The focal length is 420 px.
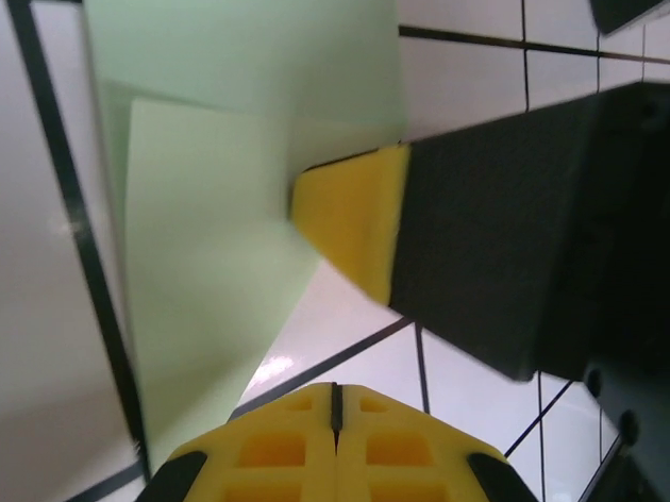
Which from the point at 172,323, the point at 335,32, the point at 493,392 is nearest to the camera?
the point at 172,323

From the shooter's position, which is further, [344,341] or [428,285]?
[344,341]

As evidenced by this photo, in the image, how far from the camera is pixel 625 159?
7.8 centimetres

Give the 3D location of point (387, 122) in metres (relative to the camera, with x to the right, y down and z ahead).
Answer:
(0.018, -0.043, 0.141)

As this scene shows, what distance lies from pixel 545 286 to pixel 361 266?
0.122 ft

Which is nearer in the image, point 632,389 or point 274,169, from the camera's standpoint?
point 632,389

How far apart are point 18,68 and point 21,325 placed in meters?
0.048

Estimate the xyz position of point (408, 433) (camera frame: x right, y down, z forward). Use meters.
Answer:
(0.012, 0.031, 0.071)

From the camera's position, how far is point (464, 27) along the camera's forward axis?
6.53 inches

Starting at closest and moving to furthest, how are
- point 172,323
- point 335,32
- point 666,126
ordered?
1. point 666,126
2. point 172,323
3. point 335,32

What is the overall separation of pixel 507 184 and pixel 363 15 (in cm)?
8.3

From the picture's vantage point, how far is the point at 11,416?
0.078 meters

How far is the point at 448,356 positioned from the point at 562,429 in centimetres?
15.4

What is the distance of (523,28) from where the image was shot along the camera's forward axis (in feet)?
0.656

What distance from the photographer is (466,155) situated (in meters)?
0.081

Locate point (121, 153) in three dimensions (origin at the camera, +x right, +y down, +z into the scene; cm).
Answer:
(-4.5, -2.1, 8.8)

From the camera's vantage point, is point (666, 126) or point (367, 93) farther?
point (367, 93)

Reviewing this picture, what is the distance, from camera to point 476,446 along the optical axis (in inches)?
2.59

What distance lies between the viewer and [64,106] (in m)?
0.081

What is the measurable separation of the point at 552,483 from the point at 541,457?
1.24 inches

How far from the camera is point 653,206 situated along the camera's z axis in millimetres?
79

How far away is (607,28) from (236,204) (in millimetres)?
110

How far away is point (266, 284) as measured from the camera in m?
0.114
